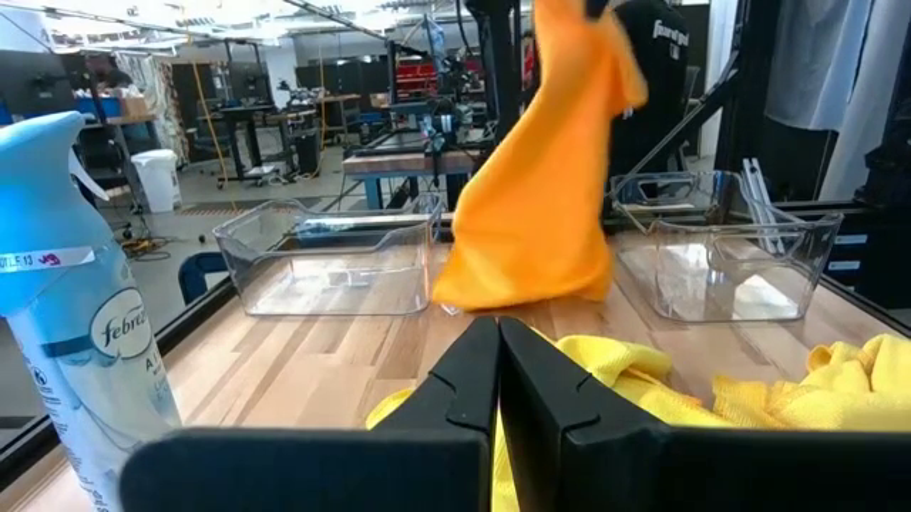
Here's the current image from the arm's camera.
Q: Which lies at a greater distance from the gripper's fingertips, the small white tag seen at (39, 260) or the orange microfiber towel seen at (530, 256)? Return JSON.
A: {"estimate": "orange microfiber towel"}
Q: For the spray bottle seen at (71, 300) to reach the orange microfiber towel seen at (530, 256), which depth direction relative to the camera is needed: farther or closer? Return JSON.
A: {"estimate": "farther"}
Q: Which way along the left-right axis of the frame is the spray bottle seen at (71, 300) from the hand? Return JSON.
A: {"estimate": "left"}
